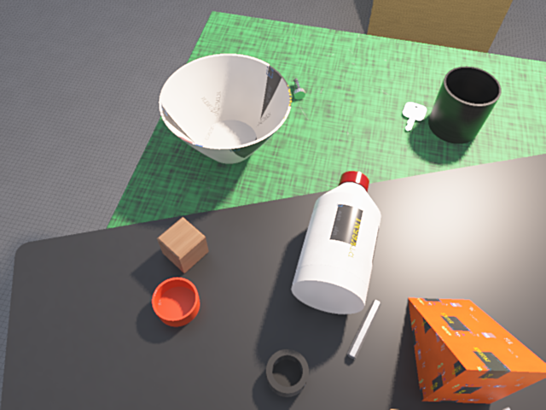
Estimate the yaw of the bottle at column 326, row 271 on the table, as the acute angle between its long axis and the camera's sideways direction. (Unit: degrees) 74
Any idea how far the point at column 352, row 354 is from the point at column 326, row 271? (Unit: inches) 3
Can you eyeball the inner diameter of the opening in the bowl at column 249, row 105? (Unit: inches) 5
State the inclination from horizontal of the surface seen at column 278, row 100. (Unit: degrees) 63
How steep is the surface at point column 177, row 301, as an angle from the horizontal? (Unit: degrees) 0
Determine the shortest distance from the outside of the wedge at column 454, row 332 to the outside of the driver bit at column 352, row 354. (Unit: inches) 1
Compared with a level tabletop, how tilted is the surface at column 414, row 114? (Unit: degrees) 1
